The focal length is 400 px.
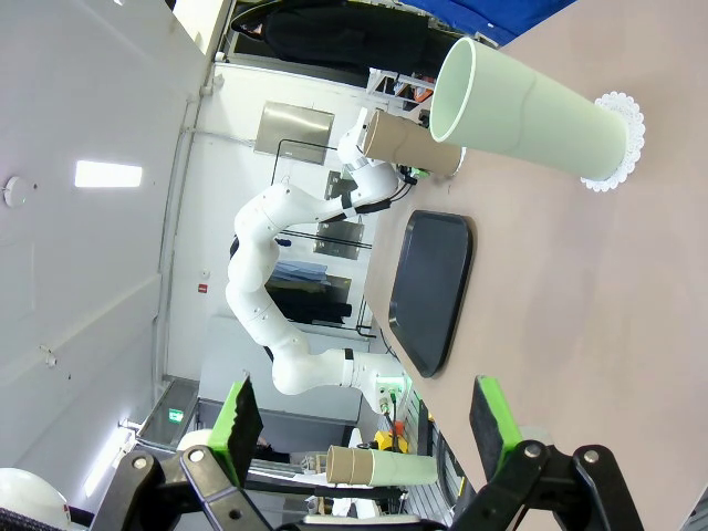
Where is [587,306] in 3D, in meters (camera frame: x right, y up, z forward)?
(0.201, -0.028, 0.310)

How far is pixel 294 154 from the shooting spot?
4.297 metres

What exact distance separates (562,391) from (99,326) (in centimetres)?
327.5

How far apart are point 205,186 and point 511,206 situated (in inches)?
169.57

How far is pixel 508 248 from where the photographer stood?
0.463 metres

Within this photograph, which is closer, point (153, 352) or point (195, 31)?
point (195, 31)

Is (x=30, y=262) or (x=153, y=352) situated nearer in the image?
(x=30, y=262)

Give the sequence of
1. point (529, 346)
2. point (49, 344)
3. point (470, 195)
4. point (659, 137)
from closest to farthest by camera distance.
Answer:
point (659, 137) → point (529, 346) → point (470, 195) → point (49, 344)

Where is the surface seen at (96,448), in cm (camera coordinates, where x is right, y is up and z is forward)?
(-224.8, -150.1, 272.2)

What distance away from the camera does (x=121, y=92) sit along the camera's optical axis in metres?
2.321

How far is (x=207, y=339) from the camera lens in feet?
14.405

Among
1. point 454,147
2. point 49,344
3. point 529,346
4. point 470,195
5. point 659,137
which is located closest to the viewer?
point 659,137

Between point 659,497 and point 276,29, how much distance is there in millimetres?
2645

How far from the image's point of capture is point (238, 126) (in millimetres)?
4179

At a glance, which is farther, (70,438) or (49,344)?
(70,438)

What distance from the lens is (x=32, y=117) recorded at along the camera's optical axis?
1454 millimetres

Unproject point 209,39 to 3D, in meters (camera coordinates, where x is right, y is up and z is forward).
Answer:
(-1.597, 2.554, 3.627)

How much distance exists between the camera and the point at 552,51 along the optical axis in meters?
0.396

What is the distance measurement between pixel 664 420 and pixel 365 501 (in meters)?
1.013

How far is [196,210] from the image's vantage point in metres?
4.253

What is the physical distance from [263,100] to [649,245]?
4573mm

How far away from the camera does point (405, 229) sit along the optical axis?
3.088 ft

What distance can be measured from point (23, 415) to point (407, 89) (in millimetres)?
3965
